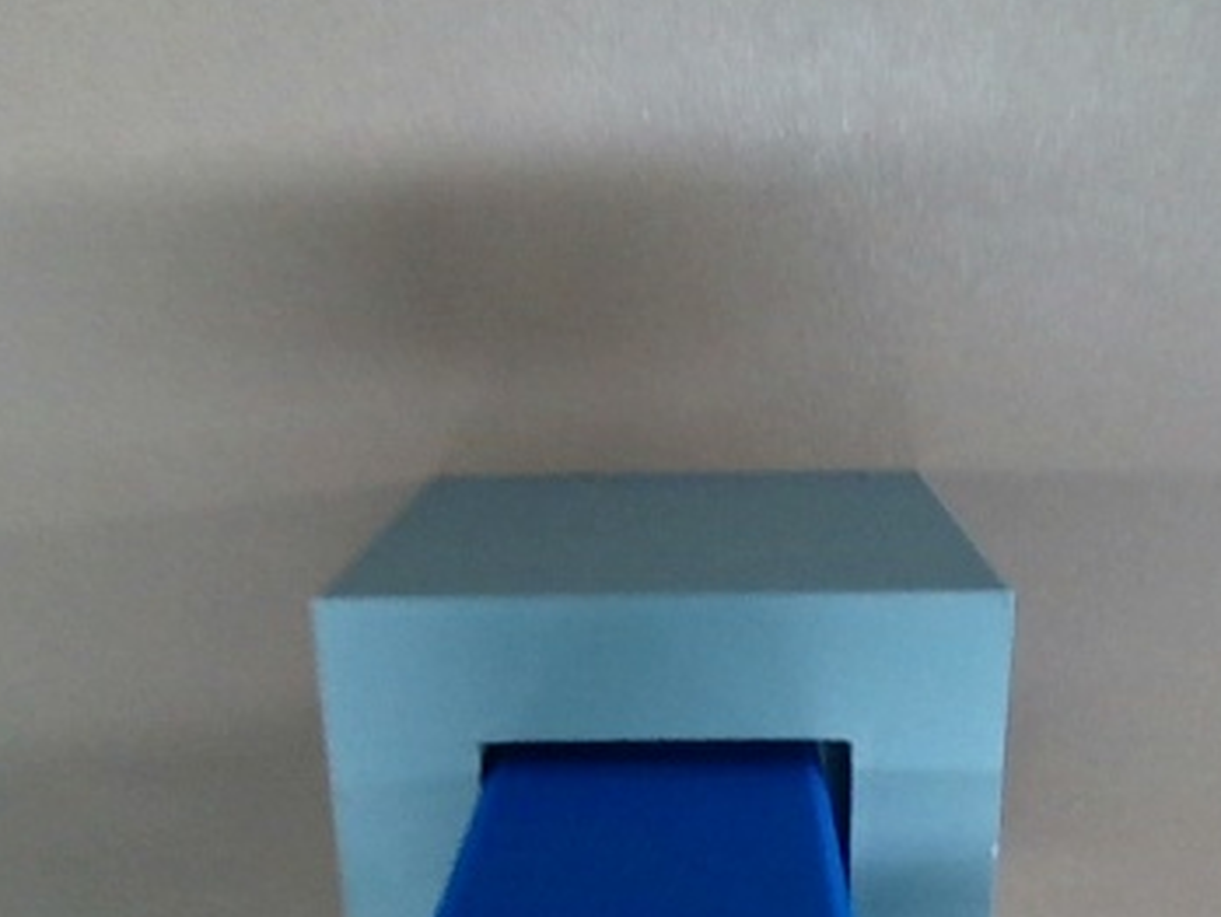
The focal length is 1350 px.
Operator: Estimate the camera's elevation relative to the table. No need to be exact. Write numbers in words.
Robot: Twenty-five centimetres
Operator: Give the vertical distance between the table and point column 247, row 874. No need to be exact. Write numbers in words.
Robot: Zero centimetres
